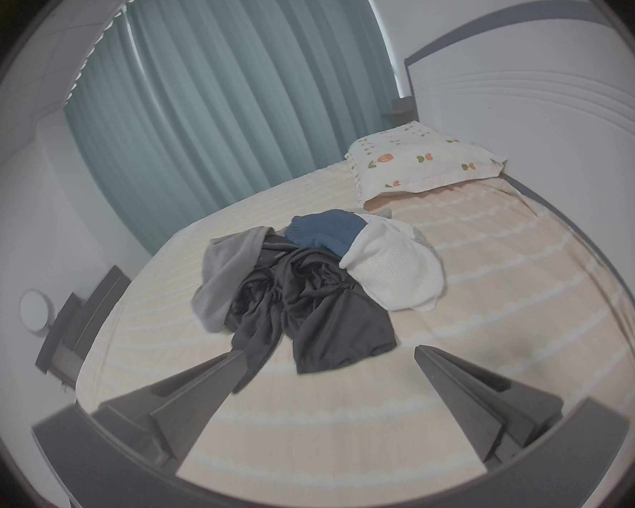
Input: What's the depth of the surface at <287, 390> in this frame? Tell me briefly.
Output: Depth: 22.4 cm.
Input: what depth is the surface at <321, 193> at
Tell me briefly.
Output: About 71.5 cm from the camera.
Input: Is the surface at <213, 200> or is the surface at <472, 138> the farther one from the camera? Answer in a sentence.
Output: The surface at <213, 200> lies farther out.
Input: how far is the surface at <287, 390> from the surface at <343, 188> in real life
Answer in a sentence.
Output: They're about 63.7 cm apart.
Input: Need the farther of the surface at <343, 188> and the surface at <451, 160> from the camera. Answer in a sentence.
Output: The surface at <343, 188> is further away.
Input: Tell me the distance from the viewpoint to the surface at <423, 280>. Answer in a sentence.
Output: The camera is 22.7 cm from the surface at <423, 280>.
